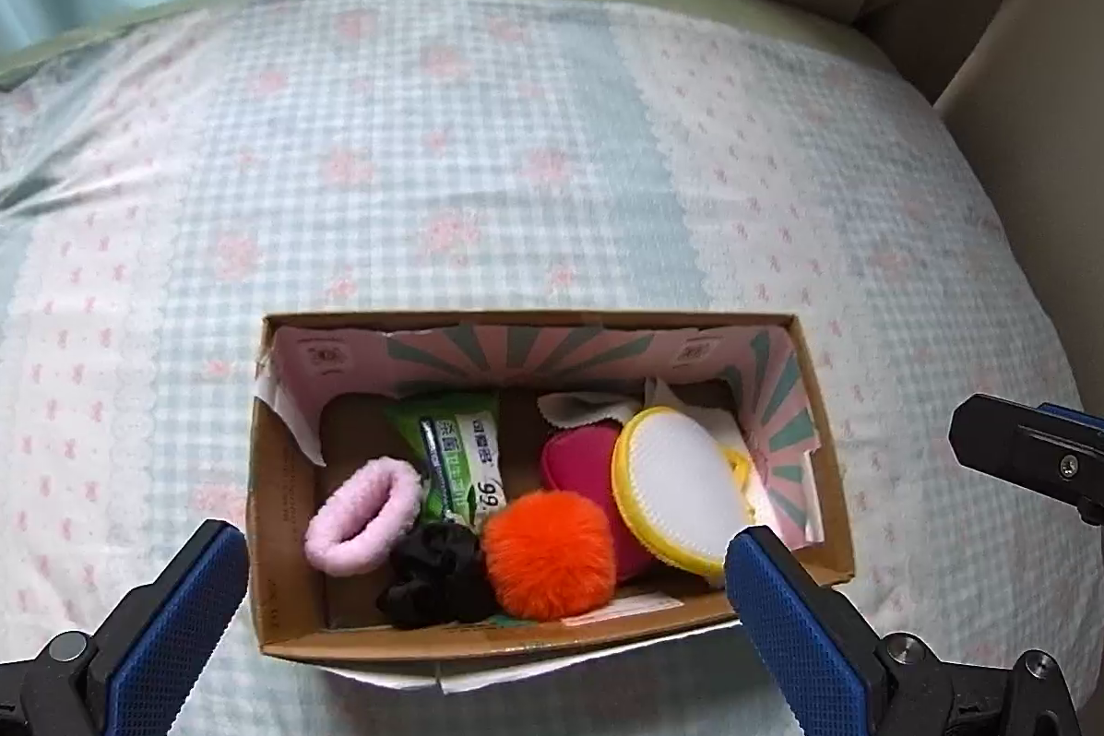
> I'm trying to figure out the layout here. Is the pink scrunchie seen at (362, 515) on the left or the right of the magenta pouch in the photo?
left
> Does the bed cover seen at (397, 190) lie farther from the camera than the black scrunchie seen at (432, 573), or closer to it?
farther
> Locate the orange pom-pom first; is the pink scrunchie seen at (362, 515) on its left or right side in the image?
left
> Look at the open cardboard box seen at (291, 504). Is the bed cover seen at (397, 190) farther from the camera than that, or closer?
farther
> If the open cardboard box seen at (291, 504) were picked up and set down at the green wipes packet, which way would it have moved across the image: left or right?
right
> Please state whether the black scrunchie seen at (432, 573) is down or up from the bed cover seen at (397, 190) in the image frame.
down
